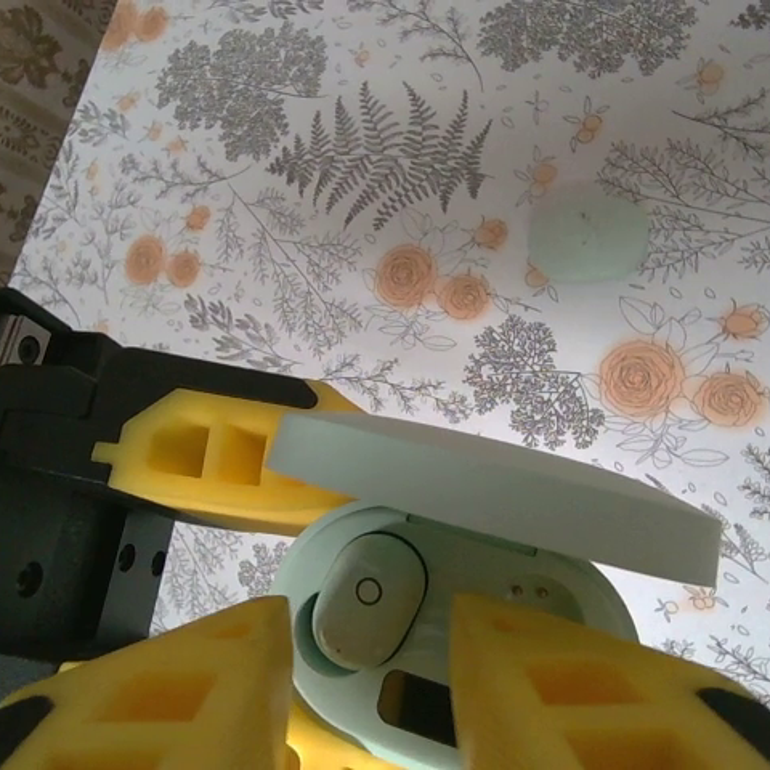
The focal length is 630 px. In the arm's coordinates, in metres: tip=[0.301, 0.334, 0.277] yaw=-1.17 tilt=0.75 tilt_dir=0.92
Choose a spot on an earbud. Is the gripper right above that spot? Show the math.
Earbud: at (374, 589)
Going straight down, the gripper lands at: (381, 618)
Offset right in the picture ~ -0.001 m
Offset up in the picture ~ 0.005 m
Picture right, in the arm's axes = (cos(yaw), sin(yaw)) = (cos(-1.17), sin(-1.17)) = (0.390, -0.921)
Picture up, in the arm's axes = (-sin(yaw), cos(yaw)) = (0.921, 0.390)
Move = offset right * picture right + offset up * picture up = -0.001 * (0.390, -0.921) + 0.005 * (0.921, 0.390) = (0.004, 0.003) m
Goal = tip + move = (0.301, 0.334) + (0.004, 0.003) = (0.305, 0.337) m
Length of the move = sqrt(0.004**2 + 0.003**2) = 0.005 m
Lined up (within 0.02 m)? 0.005 < 0.02, so yes
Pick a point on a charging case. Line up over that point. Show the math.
Charging case: at (509, 522)
Going straight down, the gripper lands at: (381, 618)
Offset right in the picture ~ 0.027 m
Offset up in the picture ~ 0.016 m
Picture right, in the arm's axes = (cos(yaw), sin(yaw)) = (cos(-1.17), sin(-1.17)) = (0.390, -0.921)
Picture up, in the arm's axes = (-sin(yaw), cos(yaw)) = (0.921, 0.390)
Move = offset right * picture right + offset up * picture up = 0.027 * (0.390, -0.921) + 0.016 * (0.921, 0.390) = (0.025, -0.019) m
Goal = tip + move = (0.301, 0.334) + (0.025, -0.019) = (0.326, 0.315) m
Length of the move = sqrt(0.025**2 + (-0.019)**2) = 0.031 m
Lined up before the move (within 0.02 m)? 0.031 >= 0.02, so no
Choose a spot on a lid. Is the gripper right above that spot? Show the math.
Lid: at (567, 506)
Going straight down, the gripper lands at: (381, 618)
Offset right in the picture ~ 0.032 m
Offset up in the picture ~ 0.017 m
Picture right, in the arm's axes = (cos(yaw), sin(yaw)) = (cos(-1.17), sin(-1.17)) = (0.390, -0.921)
Picture up, in the arm's axes = (-sin(yaw), cos(yaw)) = (0.921, 0.390)
Move = offset right * picture right + offset up * picture up = 0.032 * (0.390, -0.921) + 0.017 * (0.921, 0.390) = (0.028, -0.023) m
Goal = tip + move = (0.301, 0.334) + (0.028, -0.023) = (0.329, 0.311) m
Length of the move = sqrt(0.028**2 + (-0.023)**2) = 0.036 m
Lined up (within 0.02 m)? 0.036 >= 0.02, so no
